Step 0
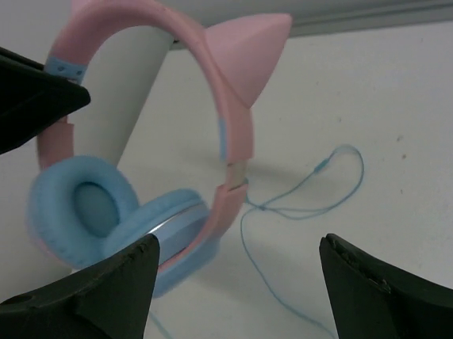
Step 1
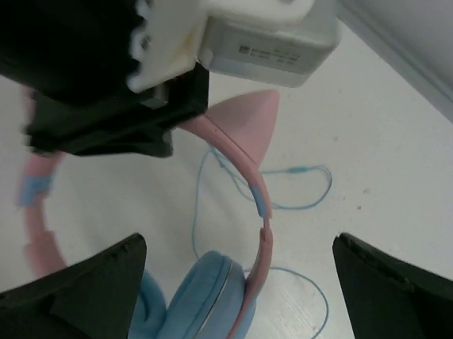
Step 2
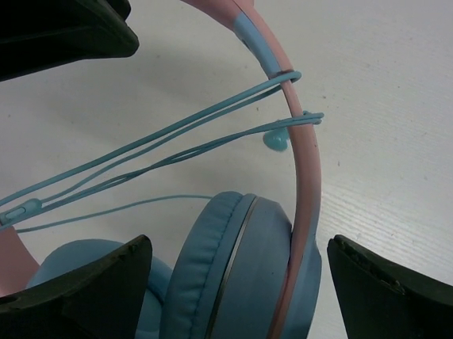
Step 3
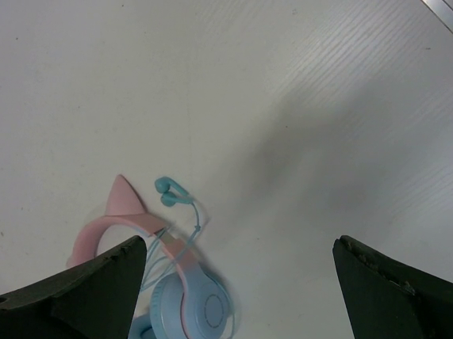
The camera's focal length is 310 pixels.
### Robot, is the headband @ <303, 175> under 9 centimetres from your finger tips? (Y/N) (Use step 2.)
Y

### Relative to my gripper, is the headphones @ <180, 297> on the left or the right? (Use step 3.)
Left

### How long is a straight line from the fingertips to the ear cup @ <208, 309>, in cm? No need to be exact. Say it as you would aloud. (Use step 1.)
Nine centimetres

